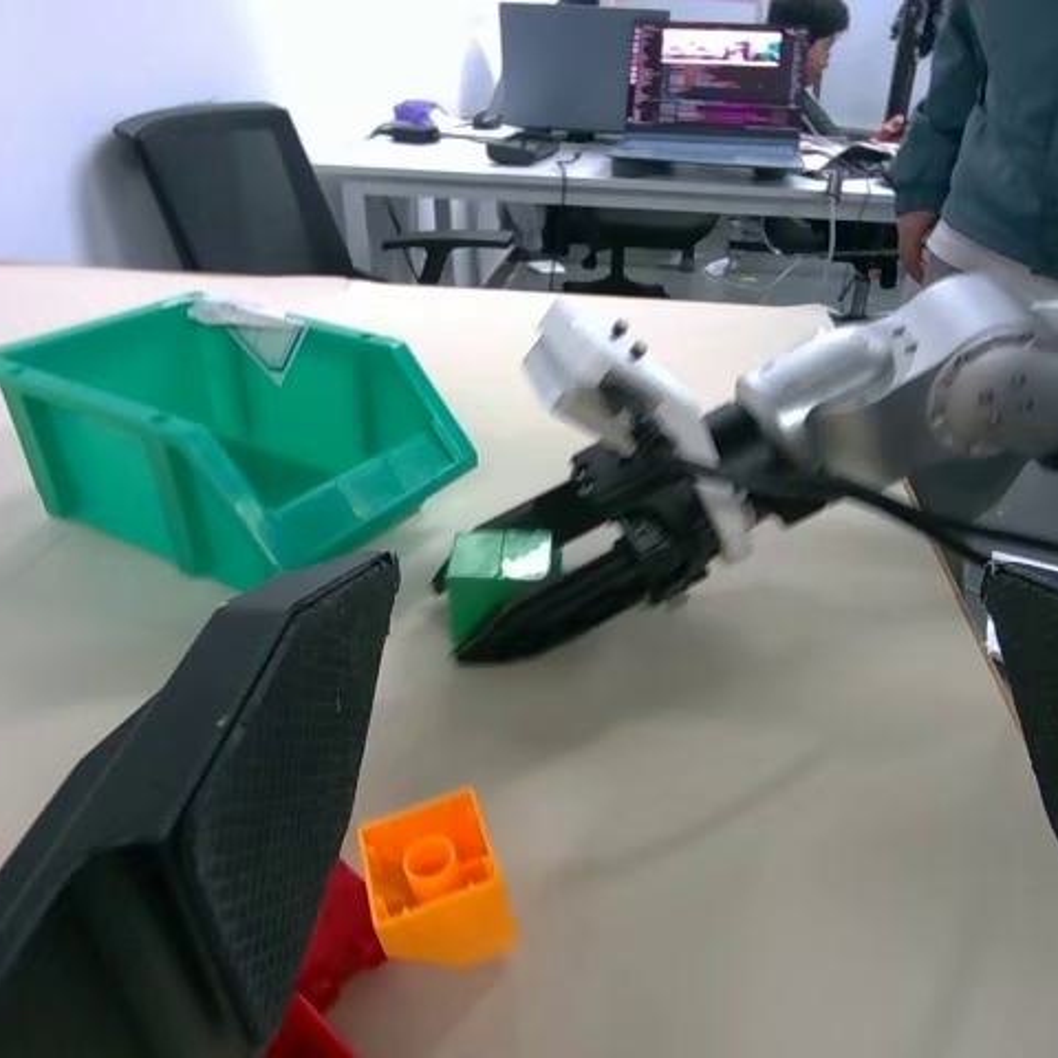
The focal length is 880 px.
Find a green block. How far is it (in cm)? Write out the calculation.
Pixel: (494, 563)
Edges: (448, 589), (536, 584)
Size in pixels = √((536 − 448)² + (589 − 584)²) = 88 px
Real size ≈ 3.2 cm
Depth = focal length × real size ÷ size in pixels = 880 × 3.2 ÷ 88 = 32.0 cm
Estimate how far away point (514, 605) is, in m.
0.319
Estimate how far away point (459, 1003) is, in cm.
20.4
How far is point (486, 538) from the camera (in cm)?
33.4
